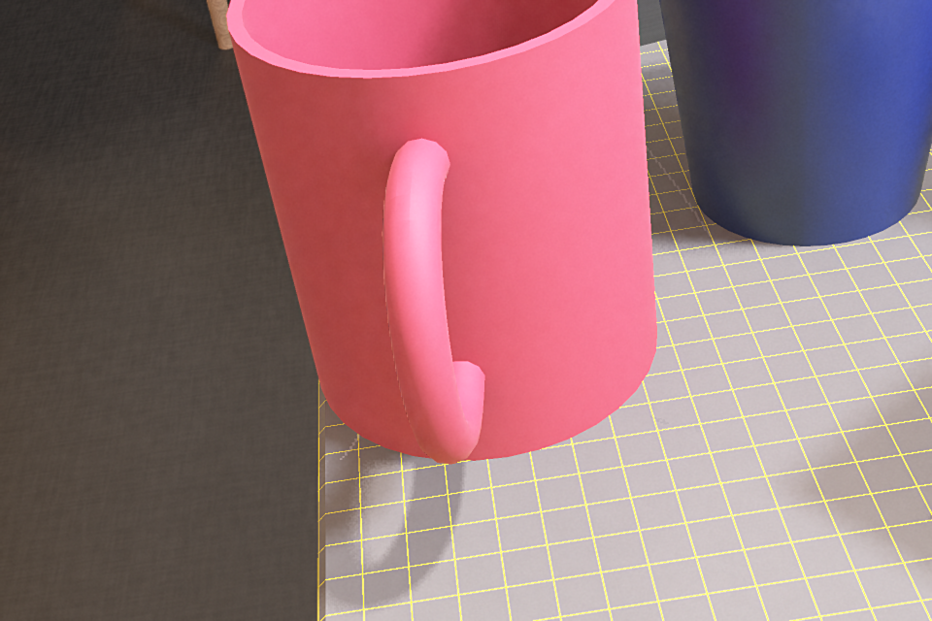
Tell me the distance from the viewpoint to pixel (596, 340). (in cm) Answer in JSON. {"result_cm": 28.0}
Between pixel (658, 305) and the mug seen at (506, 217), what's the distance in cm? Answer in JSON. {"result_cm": 8.2}
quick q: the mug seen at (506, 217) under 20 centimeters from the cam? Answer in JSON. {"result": false}
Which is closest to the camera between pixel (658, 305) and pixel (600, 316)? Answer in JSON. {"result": "pixel (600, 316)"}
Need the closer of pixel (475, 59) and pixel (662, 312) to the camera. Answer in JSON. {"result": "pixel (475, 59)"}
